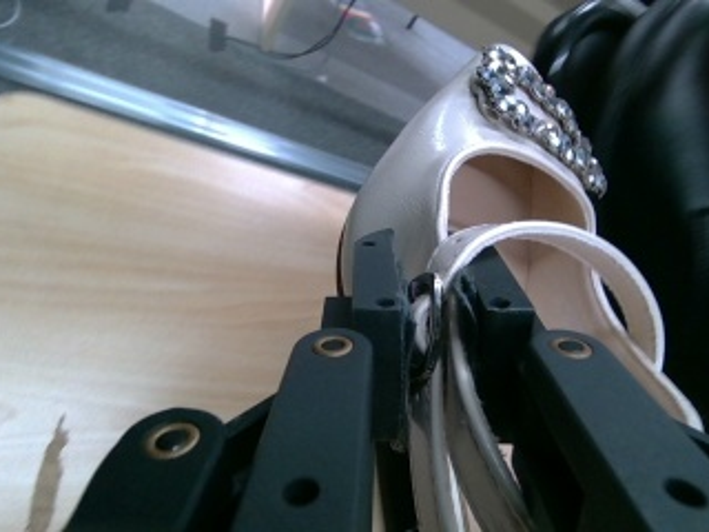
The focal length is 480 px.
Question: How much distance separates the camera from pixel 122,69 (centimetres)?
Answer: 116.1

Question: Is pixel 23,43 nearer to the point the photo was taken from than pixel 145,227?
Answer: no

Question: From this vantage point, how far off is pixel 38,140 (centimetres)?
Answer: 28.9

Question: Distance of pixel 404,43 relative to pixel 38,140 (centimetres)?
Answer: 194.0

